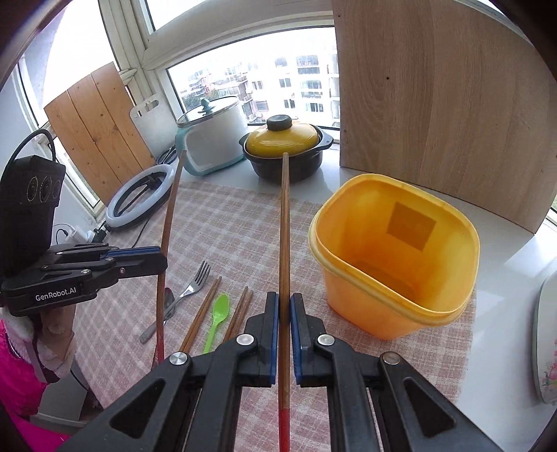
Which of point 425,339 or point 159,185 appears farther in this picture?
point 159,185

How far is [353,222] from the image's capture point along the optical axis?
22.9 centimetres

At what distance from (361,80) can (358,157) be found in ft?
0.542

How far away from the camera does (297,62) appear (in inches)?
15.27

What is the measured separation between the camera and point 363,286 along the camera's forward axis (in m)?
0.134

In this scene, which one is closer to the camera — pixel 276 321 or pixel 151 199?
pixel 276 321

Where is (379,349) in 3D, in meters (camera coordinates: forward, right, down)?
(0.217, 0.121, 0.132)

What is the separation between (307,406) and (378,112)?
0.467 metres

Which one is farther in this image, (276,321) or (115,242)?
(115,242)

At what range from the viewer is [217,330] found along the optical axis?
0.270 meters

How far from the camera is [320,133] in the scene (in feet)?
1.294

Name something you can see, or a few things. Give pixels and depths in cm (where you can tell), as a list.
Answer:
- green plastic spoon (218, 313): 27.8 cm
- metal fork (195, 282): 32.2 cm
- metal spoon (170, 303): 29.8 cm
- ring light (139, 195)
- checked cloth (223, 223): 39.0 cm

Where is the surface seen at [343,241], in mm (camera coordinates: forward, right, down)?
(241, 73, -1)

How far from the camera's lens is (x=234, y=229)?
0.374m

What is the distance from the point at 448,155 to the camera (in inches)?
11.32

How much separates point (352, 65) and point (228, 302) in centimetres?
44.2

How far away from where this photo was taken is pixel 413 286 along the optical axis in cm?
24.7

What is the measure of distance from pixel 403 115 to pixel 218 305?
44.2 cm
